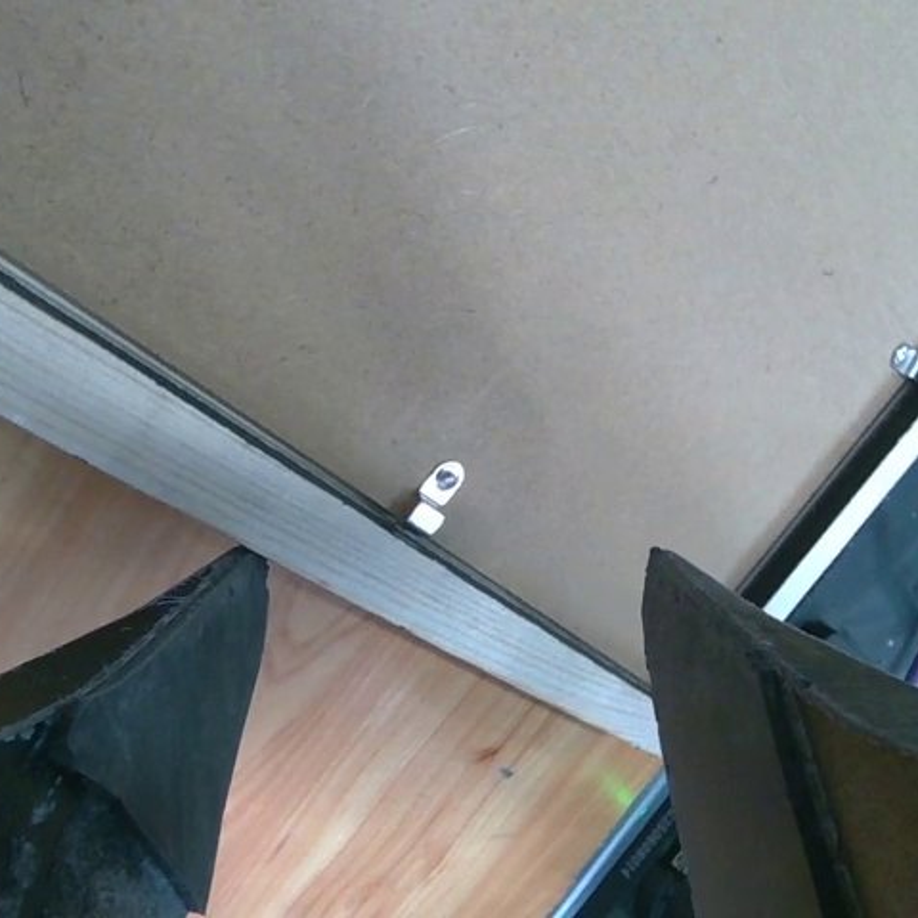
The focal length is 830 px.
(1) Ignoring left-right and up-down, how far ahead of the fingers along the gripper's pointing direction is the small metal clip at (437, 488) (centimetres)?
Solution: 2.4 centimeters
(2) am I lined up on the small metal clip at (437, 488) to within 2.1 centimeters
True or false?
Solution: True
